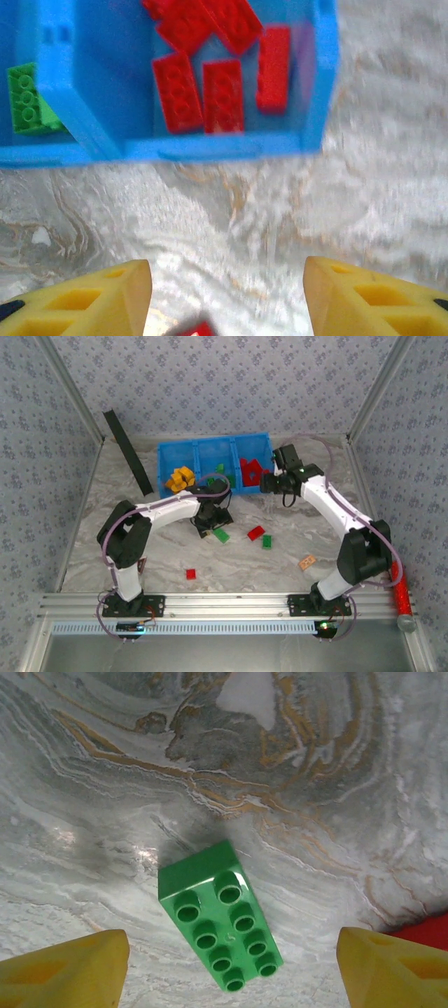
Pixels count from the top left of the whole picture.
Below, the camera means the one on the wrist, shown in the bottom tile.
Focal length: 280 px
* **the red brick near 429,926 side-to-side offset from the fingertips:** right 11.6 cm
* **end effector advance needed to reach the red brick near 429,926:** 5.4 cm
